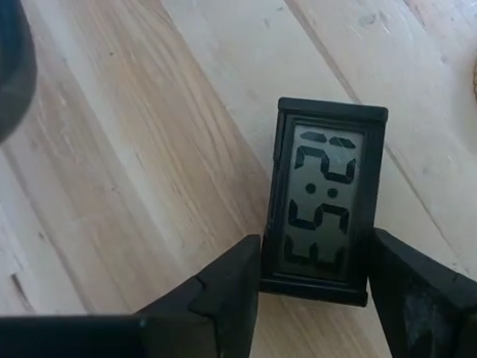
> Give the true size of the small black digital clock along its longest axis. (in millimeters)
62mm
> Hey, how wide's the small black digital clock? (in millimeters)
34mm
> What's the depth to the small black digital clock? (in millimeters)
106mm
